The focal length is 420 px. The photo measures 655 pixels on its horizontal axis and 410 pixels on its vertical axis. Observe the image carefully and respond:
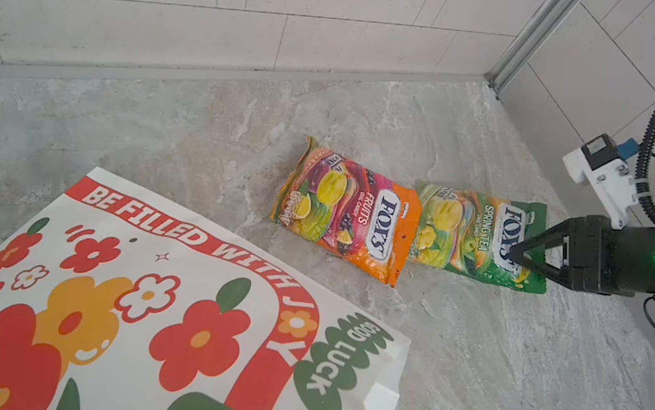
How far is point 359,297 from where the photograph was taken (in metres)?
0.467

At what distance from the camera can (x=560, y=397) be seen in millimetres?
491

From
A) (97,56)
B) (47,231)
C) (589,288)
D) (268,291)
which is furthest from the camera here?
(97,56)

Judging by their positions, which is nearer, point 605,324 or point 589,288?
point 589,288

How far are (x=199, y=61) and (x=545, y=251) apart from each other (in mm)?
479

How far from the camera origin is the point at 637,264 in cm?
35.5

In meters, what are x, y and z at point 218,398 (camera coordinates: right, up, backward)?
(-0.047, -0.078, -0.183)

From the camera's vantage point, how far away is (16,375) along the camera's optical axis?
192 mm

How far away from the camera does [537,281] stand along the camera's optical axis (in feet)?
1.682

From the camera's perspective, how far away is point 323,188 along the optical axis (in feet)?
1.592

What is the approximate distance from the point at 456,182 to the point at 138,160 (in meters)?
0.423

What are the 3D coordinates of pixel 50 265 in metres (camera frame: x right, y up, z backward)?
(-0.151, -0.030, -0.230)

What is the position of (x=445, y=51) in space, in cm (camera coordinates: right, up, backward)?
(20.2, 24.3, -71.3)

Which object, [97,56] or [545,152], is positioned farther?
[545,152]

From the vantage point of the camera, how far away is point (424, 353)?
46.0 centimetres

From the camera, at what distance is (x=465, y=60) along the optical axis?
747 mm

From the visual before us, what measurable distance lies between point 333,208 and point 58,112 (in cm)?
31.2

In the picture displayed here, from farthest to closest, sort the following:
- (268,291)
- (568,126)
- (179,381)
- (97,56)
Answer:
(568,126) > (97,56) > (268,291) > (179,381)

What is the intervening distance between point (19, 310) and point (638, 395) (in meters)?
0.657

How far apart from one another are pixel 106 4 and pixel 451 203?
0.459 metres

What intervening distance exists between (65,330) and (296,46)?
48.3 cm

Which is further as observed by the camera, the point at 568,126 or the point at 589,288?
the point at 568,126

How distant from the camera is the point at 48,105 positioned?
0.452m
